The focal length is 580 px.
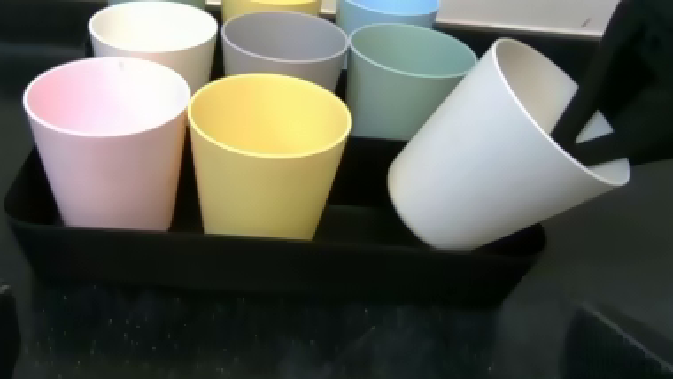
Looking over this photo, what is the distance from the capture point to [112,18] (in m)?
0.333

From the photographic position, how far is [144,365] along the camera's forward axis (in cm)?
24.6

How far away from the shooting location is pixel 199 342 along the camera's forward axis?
26.0 centimetres

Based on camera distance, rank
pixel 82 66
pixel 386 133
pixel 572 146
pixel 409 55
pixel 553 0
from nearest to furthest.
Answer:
pixel 572 146 < pixel 82 66 < pixel 386 133 < pixel 409 55 < pixel 553 0

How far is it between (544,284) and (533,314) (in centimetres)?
2.7

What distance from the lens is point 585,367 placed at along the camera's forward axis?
9.3 centimetres

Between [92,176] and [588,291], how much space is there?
10.43 inches

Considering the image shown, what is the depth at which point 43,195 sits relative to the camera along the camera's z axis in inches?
11.20

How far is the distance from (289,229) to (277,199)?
0.077 ft

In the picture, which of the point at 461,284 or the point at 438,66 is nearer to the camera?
the point at 461,284

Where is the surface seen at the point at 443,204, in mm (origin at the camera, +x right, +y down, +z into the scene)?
(46, 6, 260)

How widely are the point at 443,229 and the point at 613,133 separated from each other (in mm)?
81

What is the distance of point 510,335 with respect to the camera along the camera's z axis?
298 mm

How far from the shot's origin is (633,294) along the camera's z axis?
1.103 feet

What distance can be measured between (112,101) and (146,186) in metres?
0.059

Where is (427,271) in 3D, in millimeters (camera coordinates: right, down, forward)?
(42, 39, 286)

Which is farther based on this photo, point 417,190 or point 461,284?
point 461,284

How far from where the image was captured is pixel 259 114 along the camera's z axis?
291 millimetres

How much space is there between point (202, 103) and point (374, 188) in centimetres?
12.5

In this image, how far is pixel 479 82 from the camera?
9.42 inches

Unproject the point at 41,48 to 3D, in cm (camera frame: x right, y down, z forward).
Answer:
(-25.0, -11.9, 45.2)

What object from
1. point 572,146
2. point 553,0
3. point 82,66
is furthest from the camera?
point 553,0

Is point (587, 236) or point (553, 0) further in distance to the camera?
point (553, 0)
